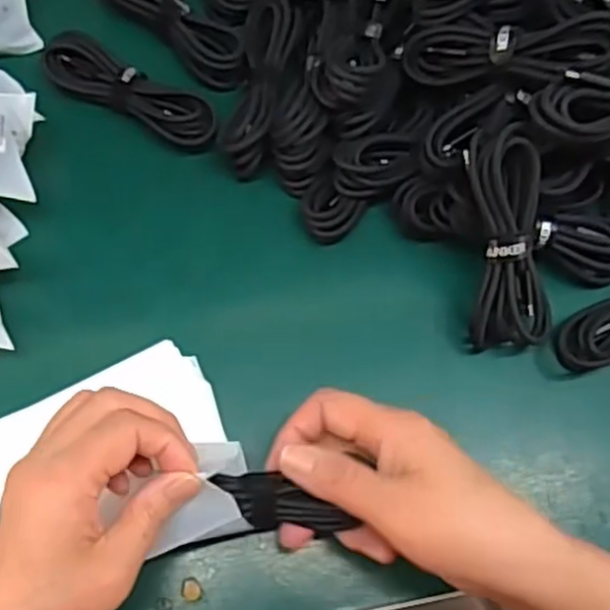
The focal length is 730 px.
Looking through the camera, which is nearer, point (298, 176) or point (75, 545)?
point (75, 545)

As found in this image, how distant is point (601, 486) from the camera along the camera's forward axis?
394 mm

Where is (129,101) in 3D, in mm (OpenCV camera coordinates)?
(-104, -117, 438)

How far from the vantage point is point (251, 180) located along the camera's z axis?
440 mm

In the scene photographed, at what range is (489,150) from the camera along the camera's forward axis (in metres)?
0.376

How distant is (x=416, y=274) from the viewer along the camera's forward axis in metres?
0.428

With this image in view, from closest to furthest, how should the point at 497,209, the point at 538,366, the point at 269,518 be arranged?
the point at 269,518, the point at 497,209, the point at 538,366

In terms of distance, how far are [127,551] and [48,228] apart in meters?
0.216

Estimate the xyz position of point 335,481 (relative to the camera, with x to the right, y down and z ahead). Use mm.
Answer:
(12, 78, 313)

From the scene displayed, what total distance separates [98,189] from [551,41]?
0.254 metres

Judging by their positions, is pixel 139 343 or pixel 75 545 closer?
pixel 75 545

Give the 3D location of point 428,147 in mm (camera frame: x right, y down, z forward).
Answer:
(63, -81, 408)

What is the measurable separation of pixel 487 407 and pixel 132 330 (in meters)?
0.204

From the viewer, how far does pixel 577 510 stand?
15.37 inches

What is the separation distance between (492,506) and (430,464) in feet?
0.097

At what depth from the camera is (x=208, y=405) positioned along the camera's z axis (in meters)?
0.386

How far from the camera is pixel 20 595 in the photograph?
0.877ft

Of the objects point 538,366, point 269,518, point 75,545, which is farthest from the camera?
point 538,366

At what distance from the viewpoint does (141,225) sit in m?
0.432

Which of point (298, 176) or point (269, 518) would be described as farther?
point (298, 176)

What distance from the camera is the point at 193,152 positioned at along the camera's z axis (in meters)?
0.442

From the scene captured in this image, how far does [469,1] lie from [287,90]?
0.340 ft

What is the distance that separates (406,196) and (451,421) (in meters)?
0.127
